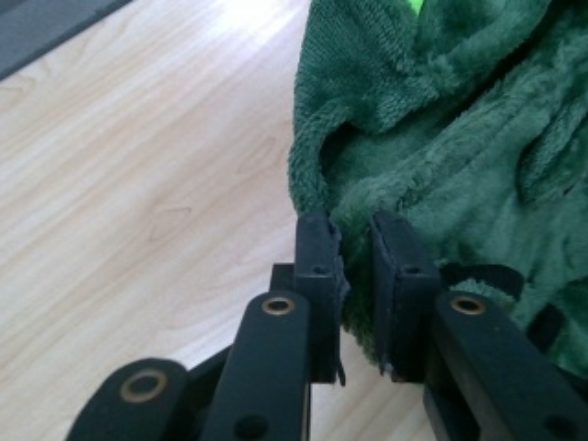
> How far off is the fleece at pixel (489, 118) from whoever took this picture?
About 99mm
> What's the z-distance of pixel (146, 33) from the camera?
About 319mm
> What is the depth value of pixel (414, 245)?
About 81mm
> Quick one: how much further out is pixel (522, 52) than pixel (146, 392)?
About 54mm
